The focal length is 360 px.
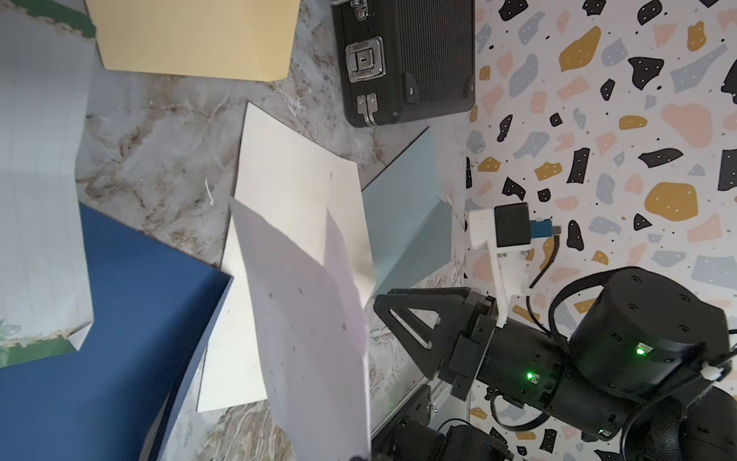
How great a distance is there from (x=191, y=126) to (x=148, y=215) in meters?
0.061

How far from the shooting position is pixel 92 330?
0.658 ft

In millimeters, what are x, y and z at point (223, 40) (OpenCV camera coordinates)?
(-98, -118, 258)

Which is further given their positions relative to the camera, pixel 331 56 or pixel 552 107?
pixel 552 107

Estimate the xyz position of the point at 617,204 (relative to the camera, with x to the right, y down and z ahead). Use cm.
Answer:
(39.3, -3.5, 56.5)

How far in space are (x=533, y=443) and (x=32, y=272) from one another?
32.39 inches

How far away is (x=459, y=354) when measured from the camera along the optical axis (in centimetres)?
26.0

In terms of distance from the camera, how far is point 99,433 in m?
0.203

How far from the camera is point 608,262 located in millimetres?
583

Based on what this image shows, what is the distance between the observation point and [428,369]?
0.912 ft

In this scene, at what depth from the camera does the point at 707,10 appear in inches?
19.06

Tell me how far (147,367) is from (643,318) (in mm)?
305

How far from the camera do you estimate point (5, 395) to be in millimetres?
171

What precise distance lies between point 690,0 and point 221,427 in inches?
28.07

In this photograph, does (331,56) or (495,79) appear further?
(495,79)

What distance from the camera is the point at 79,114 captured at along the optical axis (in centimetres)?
19.6

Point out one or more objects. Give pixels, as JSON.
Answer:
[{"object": "letter paper", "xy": [310, 326]}]

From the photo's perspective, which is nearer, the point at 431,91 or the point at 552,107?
the point at 431,91
